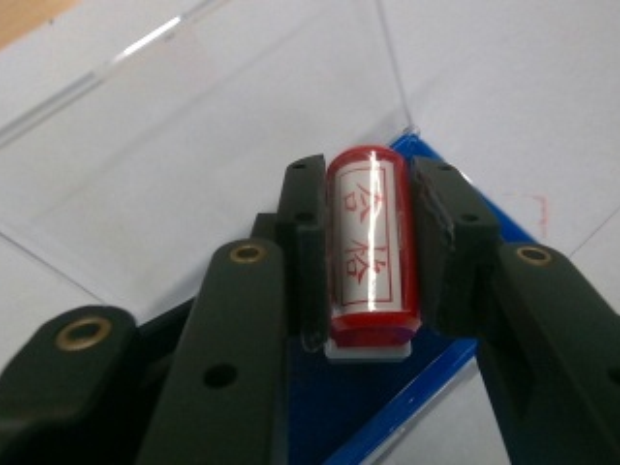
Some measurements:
- How much farther than the blue tray at [365, 407] is the point at [175, 130] from the camera?
- 3.0 in.
- Give the depth of the red stamp at [371, 241] relative to the camera.
- 4.0 in.
- I'm trying to figure out if the point at [303, 295] or the point at [500, 119] is closer to the camera. Which?
- The point at [303, 295].
- Which is at less depth: the point at [384, 47] or the point at [527, 121]?
- The point at [527, 121].
- In this picture, how far from the camera is the point at [378, 105]?
- 8.1 in.
- Range to the point at [591, 90]?
- 7.5 in.
- What is the distance between the blue tray at [365, 407] and the red stamp at [371, 241], measured point to point?
- 2.8 in.
